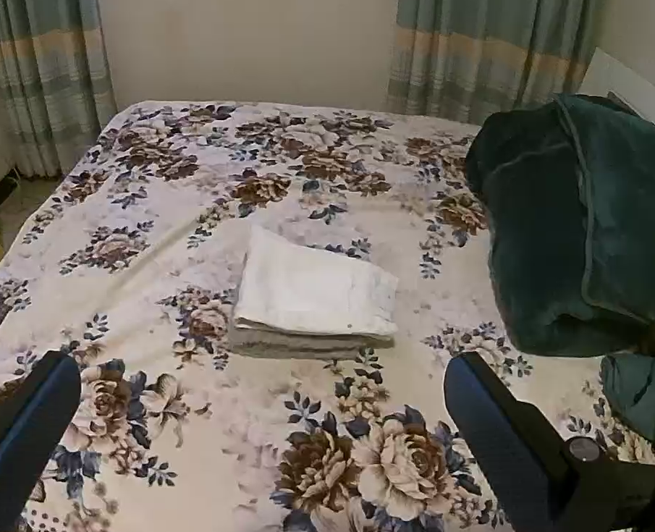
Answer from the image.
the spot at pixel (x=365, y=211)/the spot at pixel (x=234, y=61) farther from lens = spot at pixel (x=234, y=61)
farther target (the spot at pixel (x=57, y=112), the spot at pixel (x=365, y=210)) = spot at pixel (x=57, y=112)
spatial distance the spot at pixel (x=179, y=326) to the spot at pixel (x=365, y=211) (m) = 0.58
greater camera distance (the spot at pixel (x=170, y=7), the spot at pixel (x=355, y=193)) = spot at pixel (x=170, y=7)
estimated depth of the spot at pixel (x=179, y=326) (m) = 0.85
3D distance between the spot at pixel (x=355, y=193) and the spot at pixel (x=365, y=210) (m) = 0.07
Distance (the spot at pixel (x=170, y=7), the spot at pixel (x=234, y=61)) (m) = 0.36
